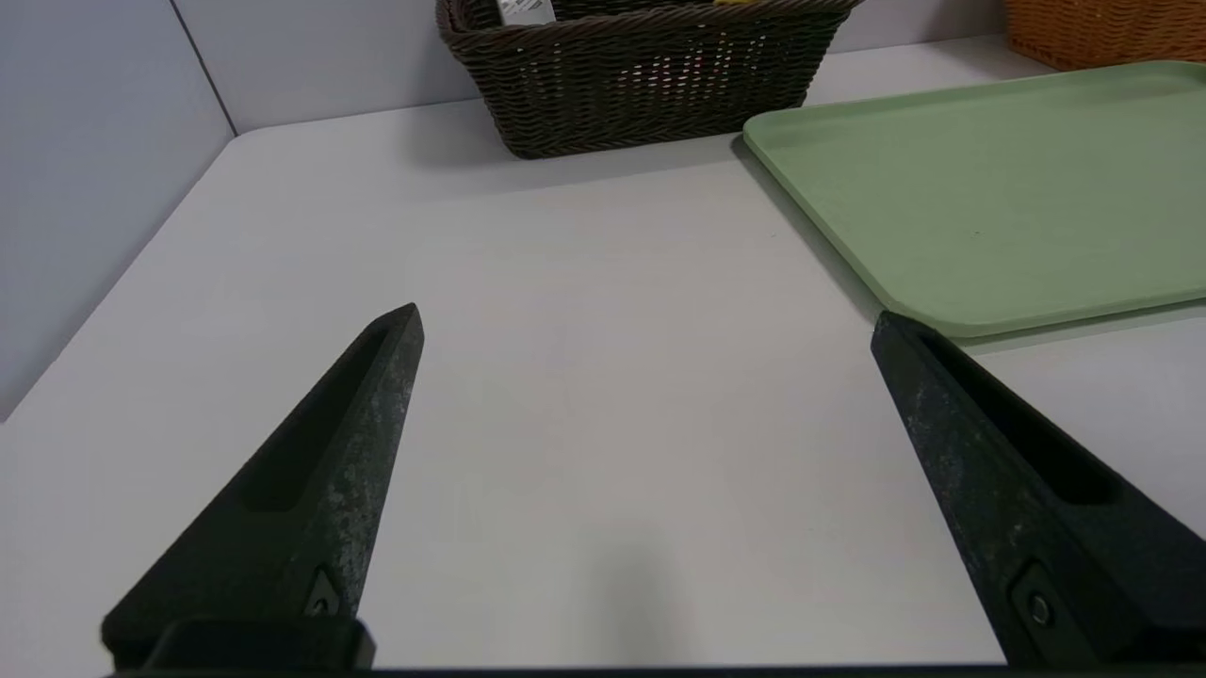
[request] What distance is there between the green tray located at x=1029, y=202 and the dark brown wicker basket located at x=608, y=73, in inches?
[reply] 10.8 inches
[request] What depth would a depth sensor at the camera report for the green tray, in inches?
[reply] 13.9 inches
